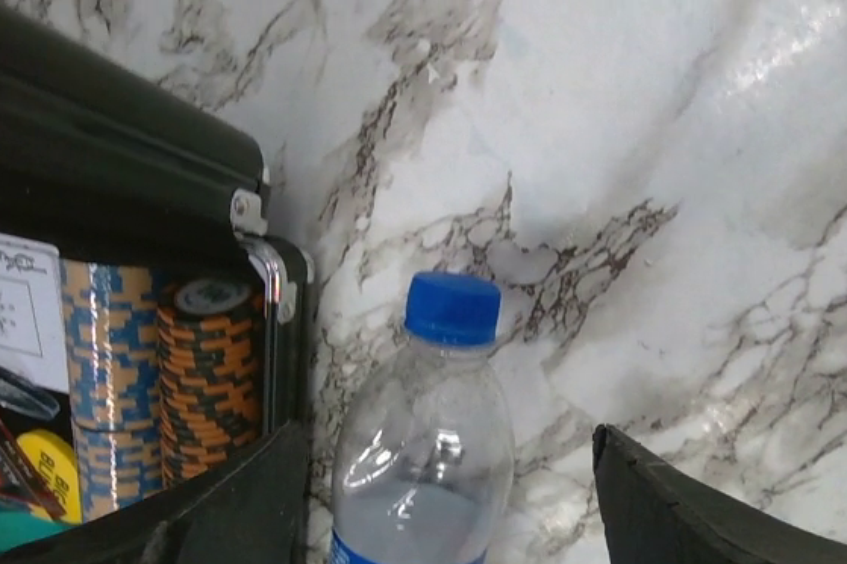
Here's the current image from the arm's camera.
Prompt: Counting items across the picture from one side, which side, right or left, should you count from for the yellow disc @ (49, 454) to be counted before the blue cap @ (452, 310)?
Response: left

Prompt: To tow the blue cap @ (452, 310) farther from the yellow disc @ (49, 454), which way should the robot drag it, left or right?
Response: right

